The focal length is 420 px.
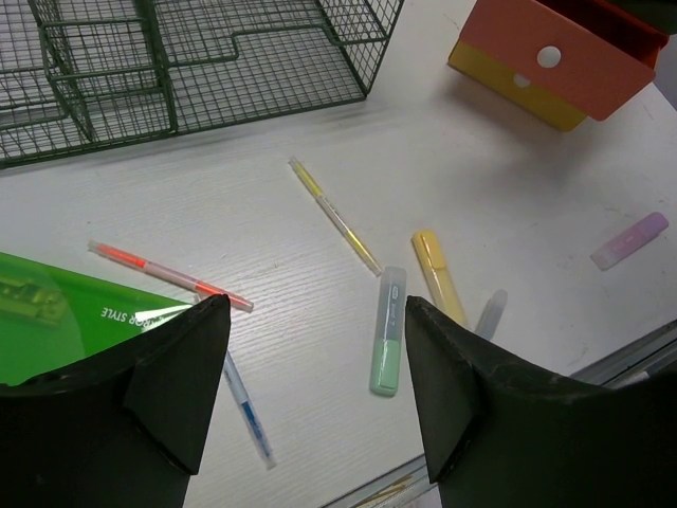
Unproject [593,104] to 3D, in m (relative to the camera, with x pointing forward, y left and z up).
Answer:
(0.434, -0.278, 0.162)

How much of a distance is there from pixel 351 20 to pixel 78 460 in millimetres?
598

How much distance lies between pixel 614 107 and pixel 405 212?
241mm

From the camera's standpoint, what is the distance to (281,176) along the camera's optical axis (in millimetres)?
431

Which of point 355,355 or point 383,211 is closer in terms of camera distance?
point 355,355

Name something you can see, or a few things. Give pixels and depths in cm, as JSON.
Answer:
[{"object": "blue pen", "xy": [245, 407], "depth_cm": 33.6}, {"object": "red pen", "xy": [169, 275], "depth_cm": 36.5}, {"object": "green folder", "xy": [63, 339], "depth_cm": 32.3}]

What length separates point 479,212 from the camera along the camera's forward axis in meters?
0.462

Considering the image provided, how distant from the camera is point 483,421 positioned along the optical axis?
2.78 inches

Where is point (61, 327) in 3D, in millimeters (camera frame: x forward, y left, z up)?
(325, 213, -55)

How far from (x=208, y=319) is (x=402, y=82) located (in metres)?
0.479

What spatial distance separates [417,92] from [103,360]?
511 mm

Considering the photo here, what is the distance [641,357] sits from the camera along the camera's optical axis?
16.89 inches

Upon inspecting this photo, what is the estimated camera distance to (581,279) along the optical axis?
0.453m

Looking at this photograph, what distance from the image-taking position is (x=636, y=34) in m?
0.425

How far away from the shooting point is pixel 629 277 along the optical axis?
46.8cm

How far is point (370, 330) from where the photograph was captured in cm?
38.4

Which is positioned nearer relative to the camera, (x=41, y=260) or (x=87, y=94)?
(x=41, y=260)

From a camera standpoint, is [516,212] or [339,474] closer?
[339,474]
